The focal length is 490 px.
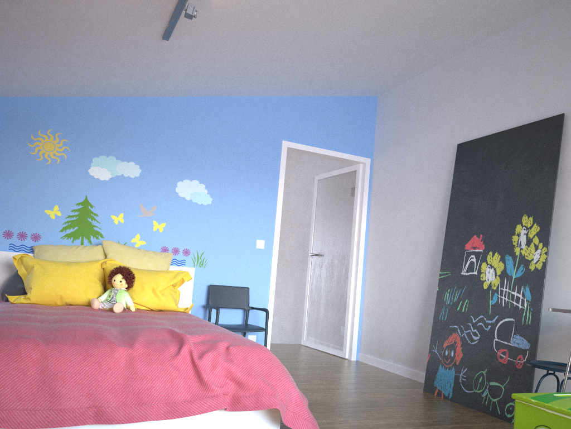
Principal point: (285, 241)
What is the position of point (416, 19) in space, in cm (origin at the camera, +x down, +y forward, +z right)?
(-152, 337, 89)

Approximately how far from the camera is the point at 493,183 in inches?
144

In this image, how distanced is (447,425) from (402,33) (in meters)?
2.69

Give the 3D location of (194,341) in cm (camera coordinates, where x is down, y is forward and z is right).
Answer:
(49, 243, -45)

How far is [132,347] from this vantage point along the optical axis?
88.1 inches

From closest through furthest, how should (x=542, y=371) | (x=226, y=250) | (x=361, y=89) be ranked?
(x=542, y=371) < (x=226, y=250) < (x=361, y=89)

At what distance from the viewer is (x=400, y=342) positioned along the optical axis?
4549 millimetres

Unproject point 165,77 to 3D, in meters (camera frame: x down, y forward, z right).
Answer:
(-1.30, 3.92, -0.95)

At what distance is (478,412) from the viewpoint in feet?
10.9

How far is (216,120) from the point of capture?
459 cm

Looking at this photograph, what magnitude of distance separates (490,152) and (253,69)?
196 centimetres

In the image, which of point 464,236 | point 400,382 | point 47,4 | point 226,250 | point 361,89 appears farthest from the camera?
point 361,89

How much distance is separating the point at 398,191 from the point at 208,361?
310 cm

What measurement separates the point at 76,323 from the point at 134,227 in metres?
1.86

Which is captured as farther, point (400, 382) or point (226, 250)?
point (226, 250)

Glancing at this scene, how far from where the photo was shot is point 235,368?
2308mm

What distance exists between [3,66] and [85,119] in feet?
2.84

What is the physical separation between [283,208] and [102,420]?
551cm

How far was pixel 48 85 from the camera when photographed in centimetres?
376

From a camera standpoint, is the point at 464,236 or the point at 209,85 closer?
the point at 464,236

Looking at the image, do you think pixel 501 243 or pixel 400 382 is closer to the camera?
pixel 501 243

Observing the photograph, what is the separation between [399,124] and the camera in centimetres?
493

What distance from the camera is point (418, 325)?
435 centimetres
